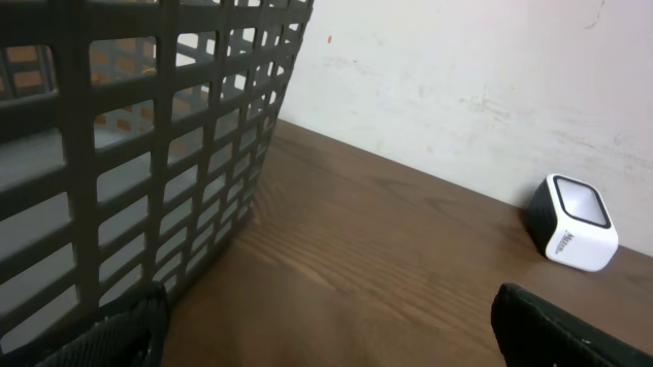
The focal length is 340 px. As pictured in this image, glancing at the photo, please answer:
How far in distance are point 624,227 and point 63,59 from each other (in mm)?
758

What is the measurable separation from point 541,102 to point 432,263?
1.075ft

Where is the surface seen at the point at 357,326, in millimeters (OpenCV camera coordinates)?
(28, 129, 301)

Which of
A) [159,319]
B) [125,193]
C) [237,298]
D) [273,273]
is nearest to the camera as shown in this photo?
[159,319]

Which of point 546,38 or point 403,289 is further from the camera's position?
point 546,38

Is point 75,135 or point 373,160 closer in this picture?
point 75,135

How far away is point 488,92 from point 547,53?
0.093 meters

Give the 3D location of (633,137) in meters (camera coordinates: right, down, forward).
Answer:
(0.471, -0.070, 0.505)

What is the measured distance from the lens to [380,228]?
1.438ft

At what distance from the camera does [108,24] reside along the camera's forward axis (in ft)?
0.302

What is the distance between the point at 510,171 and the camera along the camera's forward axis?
0.580 meters

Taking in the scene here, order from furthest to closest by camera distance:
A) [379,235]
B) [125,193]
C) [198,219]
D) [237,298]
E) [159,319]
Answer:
[379,235], [237,298], [198,219], [125,193], [159,319]

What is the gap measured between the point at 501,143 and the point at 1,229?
638 millimetres

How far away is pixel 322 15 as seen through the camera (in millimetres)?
560

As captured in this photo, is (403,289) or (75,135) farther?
(403,289)

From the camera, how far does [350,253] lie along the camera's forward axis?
0.382 meters

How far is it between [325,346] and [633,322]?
1.317ft

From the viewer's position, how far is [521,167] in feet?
1.872

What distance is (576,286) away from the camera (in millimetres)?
439

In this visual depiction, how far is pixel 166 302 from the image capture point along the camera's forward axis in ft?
0.313

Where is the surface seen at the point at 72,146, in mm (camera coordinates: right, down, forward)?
(-77, -11, 100)

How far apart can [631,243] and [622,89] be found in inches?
10.88

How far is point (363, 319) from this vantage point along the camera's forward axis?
309 millimetres
